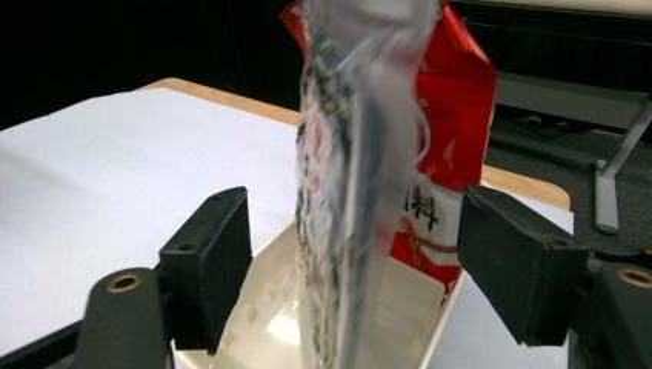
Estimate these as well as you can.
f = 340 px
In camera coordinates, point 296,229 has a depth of 293 mm.
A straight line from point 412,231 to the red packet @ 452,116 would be 92 mm long.
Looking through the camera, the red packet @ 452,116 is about 167 mm away.
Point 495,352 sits 259 mm from the camera.
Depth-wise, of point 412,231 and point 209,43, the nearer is point 412,231.
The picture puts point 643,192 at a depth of 1437 mm.
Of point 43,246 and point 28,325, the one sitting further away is point 43,246.
